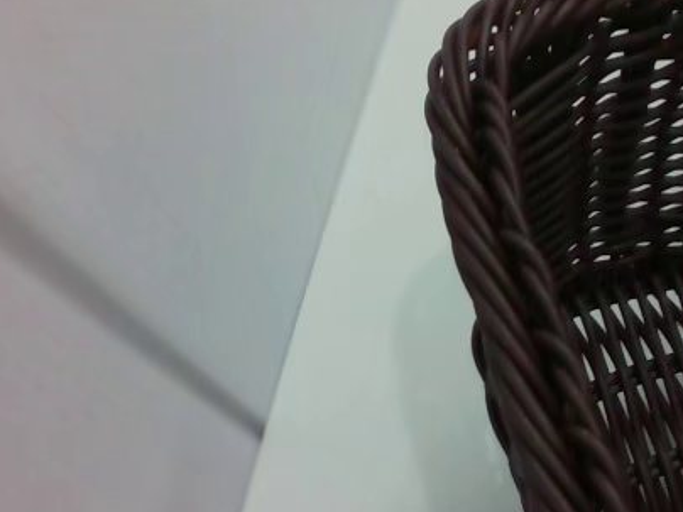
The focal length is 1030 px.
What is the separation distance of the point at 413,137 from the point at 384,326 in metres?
0.093

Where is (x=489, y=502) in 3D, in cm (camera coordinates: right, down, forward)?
(5.3, 8.9, 36.7)

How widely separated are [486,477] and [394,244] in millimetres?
107

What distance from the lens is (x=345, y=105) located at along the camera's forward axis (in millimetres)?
445

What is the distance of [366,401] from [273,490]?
0.163ft

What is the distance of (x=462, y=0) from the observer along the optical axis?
485 mm

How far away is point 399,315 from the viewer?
412mm

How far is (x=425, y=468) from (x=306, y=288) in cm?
9.3

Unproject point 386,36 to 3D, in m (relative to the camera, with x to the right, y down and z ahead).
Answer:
(0.021, -0.101, 0.476)

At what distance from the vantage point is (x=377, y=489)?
382 millimetres

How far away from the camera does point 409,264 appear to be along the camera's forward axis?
16.60 inches

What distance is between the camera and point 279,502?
1.295ft

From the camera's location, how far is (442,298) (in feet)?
1.345

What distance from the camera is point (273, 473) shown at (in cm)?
40.0

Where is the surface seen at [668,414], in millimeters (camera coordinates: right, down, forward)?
(112, 55, 348)

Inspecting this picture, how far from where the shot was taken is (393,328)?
41.0 centimetres
